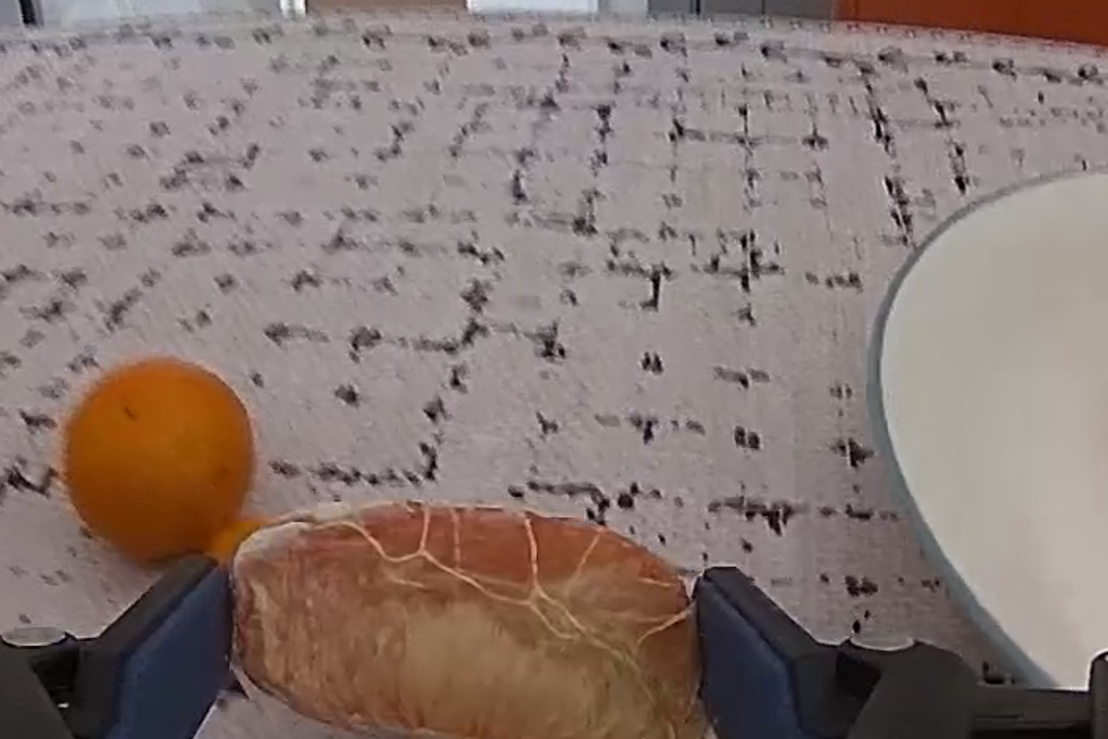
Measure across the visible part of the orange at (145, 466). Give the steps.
Real size ≈ 3.9 cm
Opposite edges: (83, 523), (231, 389)
Size in the image = √((231 - 83)² + (523 - 389)²) = 200 px
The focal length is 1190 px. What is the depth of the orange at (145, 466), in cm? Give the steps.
Distance = focal length × real size / size in the image = 1190 × 3.9 / 200 = 23.2 cm
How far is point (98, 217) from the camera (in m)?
0.345
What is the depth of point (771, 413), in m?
0.249
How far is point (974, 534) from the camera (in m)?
0.182
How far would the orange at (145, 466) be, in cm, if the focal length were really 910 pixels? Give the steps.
Distance = focal length × real size / size in the image = 910 × 3.9 / 200 = 17.7 cm
